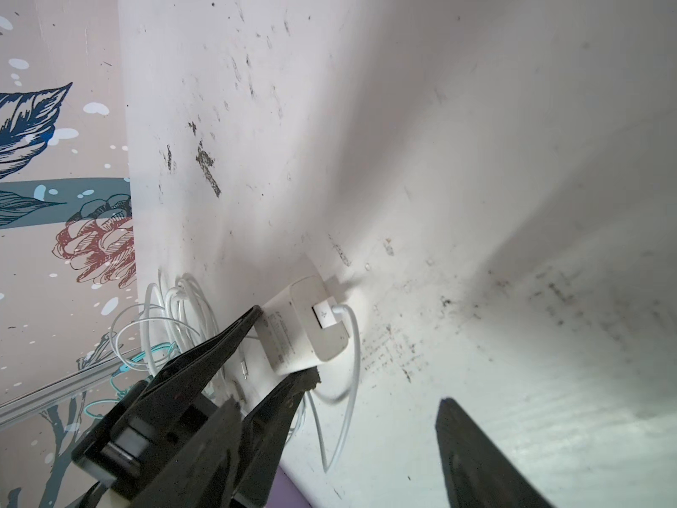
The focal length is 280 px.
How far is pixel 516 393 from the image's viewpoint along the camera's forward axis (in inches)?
4.32

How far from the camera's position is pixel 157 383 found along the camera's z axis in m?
0.176

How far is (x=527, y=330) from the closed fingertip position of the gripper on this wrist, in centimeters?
7.2

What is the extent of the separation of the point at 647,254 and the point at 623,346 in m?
0.027

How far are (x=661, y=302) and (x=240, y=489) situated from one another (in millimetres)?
197

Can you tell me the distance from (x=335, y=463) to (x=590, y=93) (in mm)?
249

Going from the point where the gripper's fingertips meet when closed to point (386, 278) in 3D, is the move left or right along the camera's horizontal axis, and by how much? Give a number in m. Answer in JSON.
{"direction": "right", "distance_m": 0.024}

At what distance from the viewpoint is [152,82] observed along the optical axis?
28.7 cm

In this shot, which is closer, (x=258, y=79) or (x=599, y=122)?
(x=599, y=122)

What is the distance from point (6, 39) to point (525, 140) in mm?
506

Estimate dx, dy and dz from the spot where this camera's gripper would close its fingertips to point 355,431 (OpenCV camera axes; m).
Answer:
(0.012, 0.061, 0.096)

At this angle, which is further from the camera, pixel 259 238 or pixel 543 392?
pixel 259 238

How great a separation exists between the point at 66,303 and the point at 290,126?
2.387 feet

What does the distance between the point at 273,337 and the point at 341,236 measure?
75mm

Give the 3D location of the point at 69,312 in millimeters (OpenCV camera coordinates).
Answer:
(-590, 119, 630)

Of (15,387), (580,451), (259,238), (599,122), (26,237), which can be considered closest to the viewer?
(599,122)

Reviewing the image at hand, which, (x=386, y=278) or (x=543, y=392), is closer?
(x=543, y=392)

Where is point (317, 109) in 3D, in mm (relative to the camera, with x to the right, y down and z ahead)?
(-11, -69, 144)

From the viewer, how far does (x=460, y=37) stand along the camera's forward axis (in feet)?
0.305

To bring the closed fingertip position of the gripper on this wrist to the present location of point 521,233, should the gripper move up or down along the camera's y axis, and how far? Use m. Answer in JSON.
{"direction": "up", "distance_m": 0.055}

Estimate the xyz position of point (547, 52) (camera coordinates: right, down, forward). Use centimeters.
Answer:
(5.9, -5.3, 7.9)

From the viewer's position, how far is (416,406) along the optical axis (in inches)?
5.82

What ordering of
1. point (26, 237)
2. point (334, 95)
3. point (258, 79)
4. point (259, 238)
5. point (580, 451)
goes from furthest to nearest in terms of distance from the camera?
point (26, 237), point (259, 238), point (258, 79), point (334, 95), point (580, 451)

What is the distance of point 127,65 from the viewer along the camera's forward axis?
0.325m

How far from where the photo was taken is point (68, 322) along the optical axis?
0.651m

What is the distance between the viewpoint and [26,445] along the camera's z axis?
2.318 feet

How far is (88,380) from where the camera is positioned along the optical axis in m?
0.805
